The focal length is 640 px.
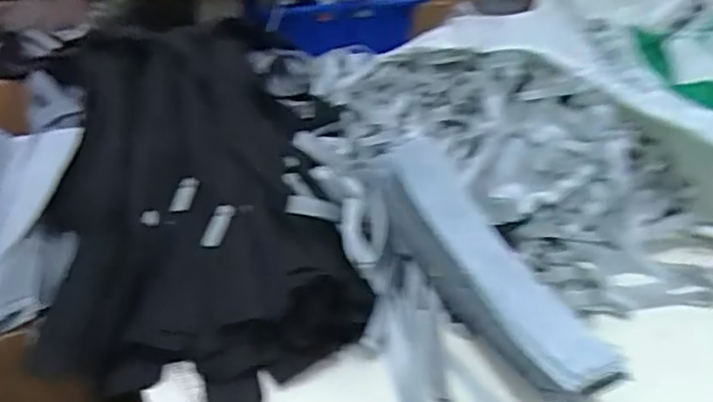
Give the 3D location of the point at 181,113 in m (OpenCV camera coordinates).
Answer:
(-0.170, -0.085, 0.609)

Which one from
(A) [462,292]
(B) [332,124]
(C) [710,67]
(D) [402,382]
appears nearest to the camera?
(D) [402,382]

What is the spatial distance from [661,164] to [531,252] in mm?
207

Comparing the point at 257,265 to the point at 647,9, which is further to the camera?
the point at 647,9

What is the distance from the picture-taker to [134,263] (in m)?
0.474

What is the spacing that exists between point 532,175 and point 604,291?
132 mm

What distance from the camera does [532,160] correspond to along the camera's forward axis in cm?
62.1

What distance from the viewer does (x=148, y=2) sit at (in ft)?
5.372

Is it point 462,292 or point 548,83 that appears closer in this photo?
point 462,292

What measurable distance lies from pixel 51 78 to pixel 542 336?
598 millimetres

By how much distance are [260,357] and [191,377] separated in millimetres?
47

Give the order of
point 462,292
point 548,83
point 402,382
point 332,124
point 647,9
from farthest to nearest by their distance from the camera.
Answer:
point 647,9 → point 548,83 → point 332,124 → point 462,292 → point 402,382

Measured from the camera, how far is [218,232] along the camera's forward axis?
49.5 centimetres

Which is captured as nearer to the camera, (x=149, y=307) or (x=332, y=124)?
(x=149, y=307)

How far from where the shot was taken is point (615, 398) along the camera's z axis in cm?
44.8

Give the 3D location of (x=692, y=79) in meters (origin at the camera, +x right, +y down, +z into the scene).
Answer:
(0.433, -0.156, 0.840)

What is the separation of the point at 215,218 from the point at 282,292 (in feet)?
0.324

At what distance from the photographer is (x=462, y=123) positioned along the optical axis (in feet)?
2.124

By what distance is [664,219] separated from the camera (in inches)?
24.65

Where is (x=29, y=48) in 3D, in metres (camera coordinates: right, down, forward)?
(-0.786, -0.366, 1.484)

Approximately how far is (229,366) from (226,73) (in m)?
0.326

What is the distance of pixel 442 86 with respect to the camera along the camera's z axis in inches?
27.74

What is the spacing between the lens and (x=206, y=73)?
0.647 m
